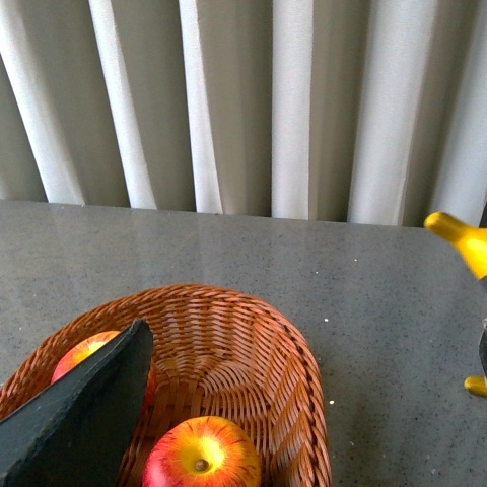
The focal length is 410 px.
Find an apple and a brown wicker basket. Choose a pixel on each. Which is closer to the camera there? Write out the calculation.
Apple: pixel (207, 450), depth ≈ 24.8 cm
Brown wicker basket: pixel (231, 360), depth ≈ 39.3 cm
Depths: 24.8 < 39.3
Closer to the camera: apple
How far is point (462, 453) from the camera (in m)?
0.332
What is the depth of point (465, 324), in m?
0.466
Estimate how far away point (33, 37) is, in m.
0.558
